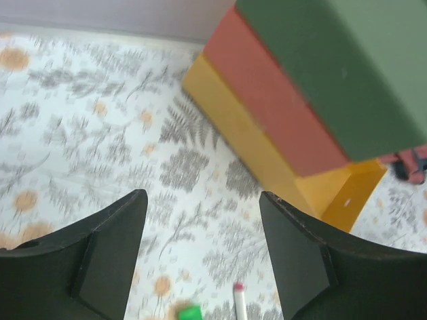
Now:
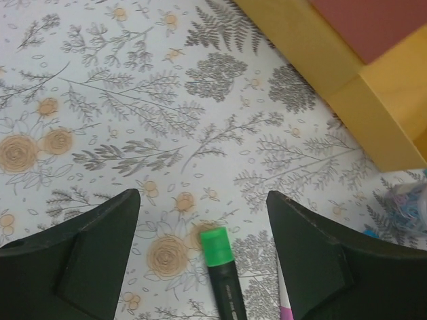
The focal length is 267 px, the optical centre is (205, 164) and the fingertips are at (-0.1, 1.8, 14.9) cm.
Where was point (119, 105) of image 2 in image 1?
[100, 199]
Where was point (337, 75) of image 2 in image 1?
[277, 178]
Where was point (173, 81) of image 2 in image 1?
[149, 175]
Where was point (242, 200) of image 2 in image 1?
[209, 278]
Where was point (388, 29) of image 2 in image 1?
[315, 164]
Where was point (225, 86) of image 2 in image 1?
[192, 178]
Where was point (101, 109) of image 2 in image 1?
[82, 203]
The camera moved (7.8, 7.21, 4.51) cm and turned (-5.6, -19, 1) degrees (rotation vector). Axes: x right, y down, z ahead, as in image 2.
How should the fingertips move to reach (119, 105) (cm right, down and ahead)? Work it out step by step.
Match in image 1: (100, 199)
Lens distortion: small
With the camera's turn undone = (100, 199) rotated by (5.6, 19, -1) degrees = (194, 172)
Disparity in x = 194 - 119 = 75 px
Pixels from centre = 194 - 205 = -11 px
Depth = (focal length * move right - pixels from centre * move ahead) / disparity = (267 * 7.8 - (-11) * 4.51) / 75 = (2082.6 - (-49.61)) / 75 = 2132.21 / 75 = 28.4 cm
Right of the camera = (x - centre x) * depth / focal length = (119 - 205) * 28.4 / 267 = -9.1 cm
Down from the camera = (y - centre y) * depth / focal length = (105 - 164) * 28.4 / 267 = -6.3 cm
From the fingertips = (right, down, depth) - fingertips = (-9.1, -6.3, 28.4) - (-0.1, 1.8, 14.9) = (-9.0, -8.1, 13.5) cm
Would the fingertips close on that exact spot? no
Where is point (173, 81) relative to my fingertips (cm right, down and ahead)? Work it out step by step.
Match in image 1: (149, 175)
Lens distortion: small
With the camera's turn undone = (149, 175) rotated by (5.6, 19, -1) degrees = (239, 149)
Disparity in y = 149 - 81 = 68 px
Pixels from centre = 149 - 164 = -15 px
Depth = (focal length * move down - pixels from centre * move ahead) / disparity = (267 * 7.21 - (-15) * 4.51) / 68 = (1925.07 - (-67.65)) / 68 = 1992.72 / 68 = 29.3 cm
Right of the camera = (x - centre x) * depth / focal length = (173 - 205) * 29.3 / 267 = -3.5 cm
Down from the camera = (y - centre y) * depth / focal length = (81 - 164) * 29.3 / 267 = -9.1 cm
From the fingertips = (right, down, depth) - fingertips = (-3.5, -9.1, 29.3) - (-0.1, 1.8, 14.9) = (-3.4, -10.9, 14.4) cm
Would the fingertips close on that exact spot? no
